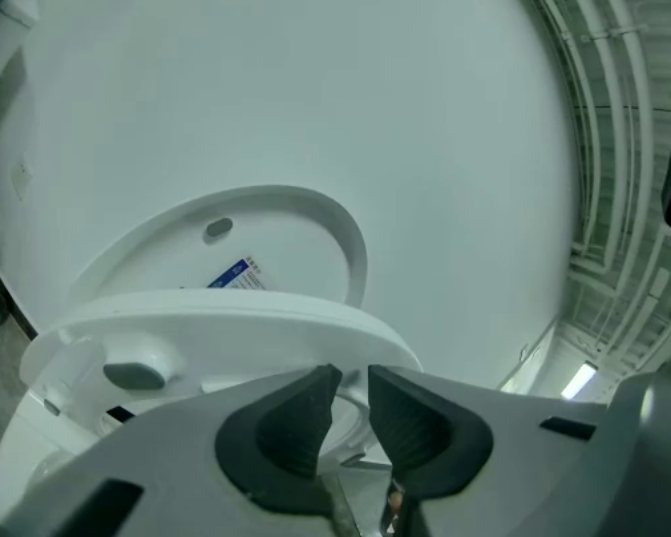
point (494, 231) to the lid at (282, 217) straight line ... 69.3 cm
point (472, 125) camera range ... 42.0 cm
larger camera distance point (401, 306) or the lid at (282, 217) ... Point (401, 306)
